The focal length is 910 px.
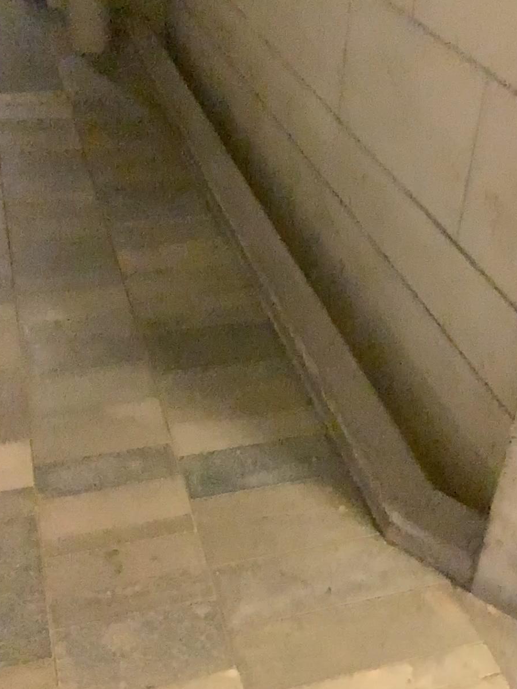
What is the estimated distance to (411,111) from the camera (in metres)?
2.14

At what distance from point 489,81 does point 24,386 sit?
1.29 meters

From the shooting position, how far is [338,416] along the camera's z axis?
212 centimetres

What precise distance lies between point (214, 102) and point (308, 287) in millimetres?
1493

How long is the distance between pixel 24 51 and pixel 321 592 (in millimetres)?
3438

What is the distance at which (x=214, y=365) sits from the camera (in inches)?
92.5

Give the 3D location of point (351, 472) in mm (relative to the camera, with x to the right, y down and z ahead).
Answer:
(202, 277, 1999)

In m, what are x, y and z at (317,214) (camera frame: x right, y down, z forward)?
(0.19, -0.42, 2.92)

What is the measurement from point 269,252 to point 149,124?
1229 mm

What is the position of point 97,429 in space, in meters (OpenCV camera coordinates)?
(-0.37, 0.19, 2.12)

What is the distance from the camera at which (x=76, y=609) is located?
1.71 metres

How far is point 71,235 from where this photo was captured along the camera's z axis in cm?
286

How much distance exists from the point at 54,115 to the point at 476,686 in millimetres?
2858

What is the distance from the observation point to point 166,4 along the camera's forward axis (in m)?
4.55

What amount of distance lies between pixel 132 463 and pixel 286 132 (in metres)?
1.48

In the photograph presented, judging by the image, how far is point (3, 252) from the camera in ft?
9.06

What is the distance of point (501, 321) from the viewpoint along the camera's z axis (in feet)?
6.10

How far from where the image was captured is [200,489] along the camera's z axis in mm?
1982
